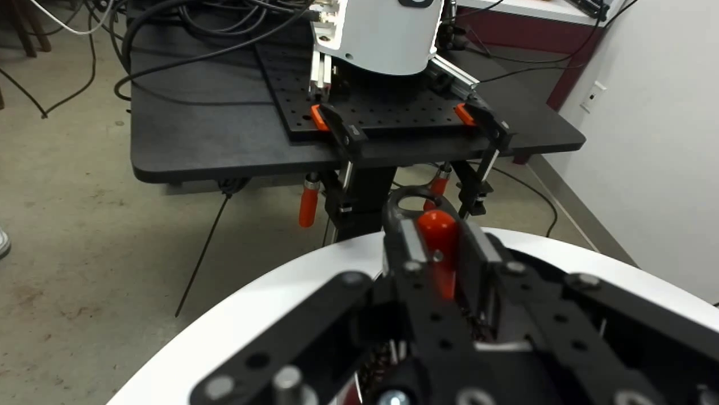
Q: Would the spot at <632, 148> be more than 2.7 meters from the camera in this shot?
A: no
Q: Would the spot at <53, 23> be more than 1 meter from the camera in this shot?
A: yes
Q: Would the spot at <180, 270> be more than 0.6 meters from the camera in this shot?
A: yes
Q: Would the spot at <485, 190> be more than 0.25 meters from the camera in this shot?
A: yes
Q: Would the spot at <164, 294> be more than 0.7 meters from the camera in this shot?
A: yes
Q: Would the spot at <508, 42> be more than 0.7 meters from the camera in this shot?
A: yes
